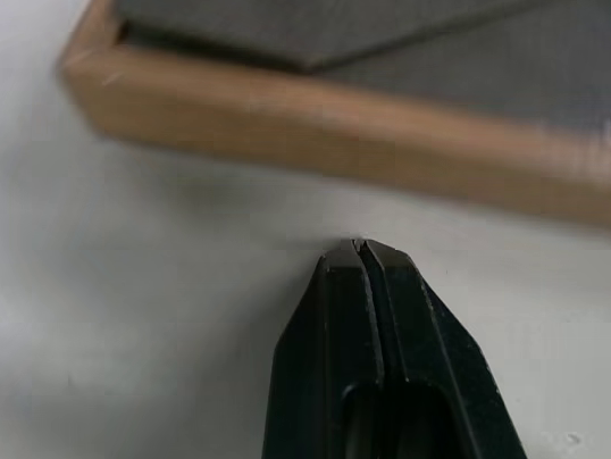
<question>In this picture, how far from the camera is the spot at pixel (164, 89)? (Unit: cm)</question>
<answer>Approximately 8.3 centimetres.</answer>
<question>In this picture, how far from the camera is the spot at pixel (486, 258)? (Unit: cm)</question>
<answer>Approximately 10.3 centimetres.</answer>
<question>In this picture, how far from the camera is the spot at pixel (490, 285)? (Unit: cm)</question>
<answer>Approximately 10.1 centimetres.</answer>
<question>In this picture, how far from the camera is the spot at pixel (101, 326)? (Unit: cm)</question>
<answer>Approximately 9.4 centimetres.</answer>
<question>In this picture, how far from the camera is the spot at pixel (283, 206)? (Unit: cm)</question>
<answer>Approximately 10.3 centimetres.</answer>
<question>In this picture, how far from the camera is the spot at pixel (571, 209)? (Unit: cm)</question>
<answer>Approximately 9.9 centimetres.</answer>
